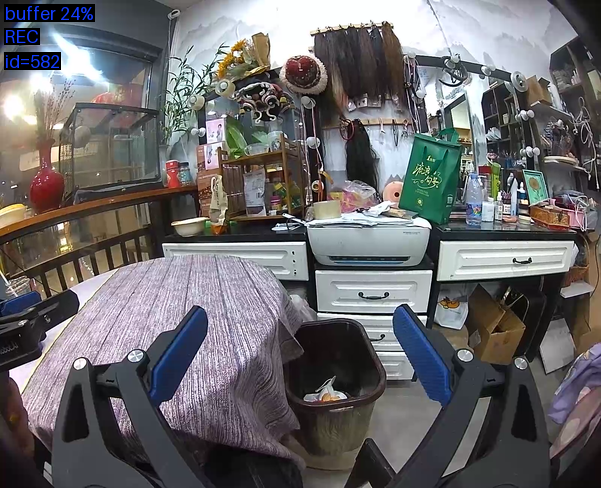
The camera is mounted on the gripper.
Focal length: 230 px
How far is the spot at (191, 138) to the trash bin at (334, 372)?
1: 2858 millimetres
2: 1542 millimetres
2
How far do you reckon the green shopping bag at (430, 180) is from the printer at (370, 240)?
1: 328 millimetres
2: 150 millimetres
1
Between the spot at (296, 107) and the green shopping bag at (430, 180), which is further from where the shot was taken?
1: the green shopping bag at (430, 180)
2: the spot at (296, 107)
2
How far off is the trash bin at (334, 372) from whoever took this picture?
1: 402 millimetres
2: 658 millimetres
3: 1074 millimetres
2
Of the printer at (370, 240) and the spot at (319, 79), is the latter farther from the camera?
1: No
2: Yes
2
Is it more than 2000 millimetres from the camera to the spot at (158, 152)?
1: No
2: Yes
1
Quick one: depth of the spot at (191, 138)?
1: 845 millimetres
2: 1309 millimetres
2
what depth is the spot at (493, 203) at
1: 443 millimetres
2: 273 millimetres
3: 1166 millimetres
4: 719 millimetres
4
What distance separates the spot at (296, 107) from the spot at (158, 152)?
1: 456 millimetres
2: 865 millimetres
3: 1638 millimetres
2
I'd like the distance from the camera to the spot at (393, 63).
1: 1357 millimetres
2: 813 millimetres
2
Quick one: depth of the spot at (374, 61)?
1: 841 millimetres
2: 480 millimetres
1
